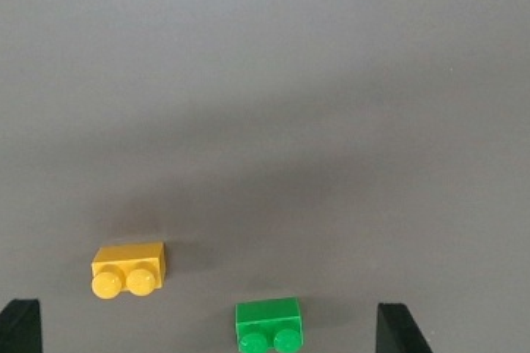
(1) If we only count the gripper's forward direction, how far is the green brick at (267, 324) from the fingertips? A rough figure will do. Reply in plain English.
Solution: The green brick at (267, 324) lies ahead of the gripper tips, along the gripper axis, by 36 cm.
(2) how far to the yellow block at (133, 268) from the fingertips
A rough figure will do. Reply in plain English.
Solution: The yellow block at (133, 268) sits 38 cm from the gripper's fingertips.
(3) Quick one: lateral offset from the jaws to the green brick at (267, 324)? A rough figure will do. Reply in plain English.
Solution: Measured left/right from the fingertips, the green brick at (267, 324) sits 3 cm to the right.
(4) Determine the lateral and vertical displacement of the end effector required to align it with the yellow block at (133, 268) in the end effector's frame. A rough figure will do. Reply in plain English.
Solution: To center the yellow block at (133, 268) on the tool axis, the gripper moves 9 cm to the left and 12 cm down.
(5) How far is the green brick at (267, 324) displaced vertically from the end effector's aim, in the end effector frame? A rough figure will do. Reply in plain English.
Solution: To line the gripper up with the green brick at (267, 324) in its own frame, it must move 18 cm down.
